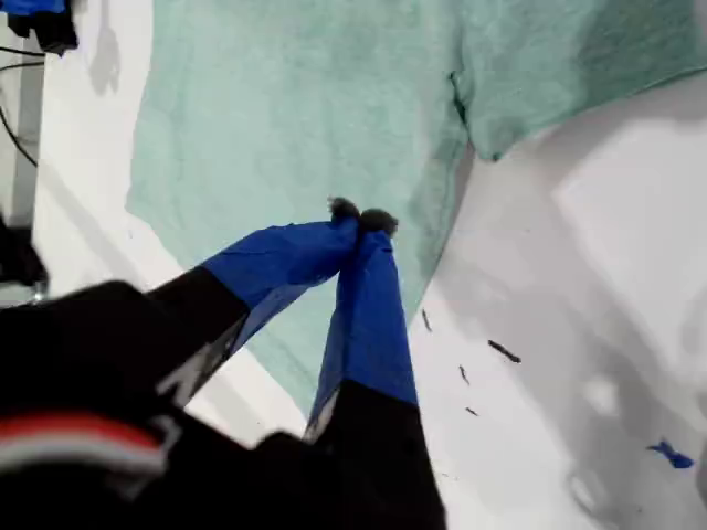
**How far apart, point to point, are the surface at (452, 175) and the surface at (410, 273)?**
52 mm

**What distance is the surface at (410, 273) from the camera at?**
261 mm

**Find the distance between the surface at (452, 175) and the camera.**
235 mm

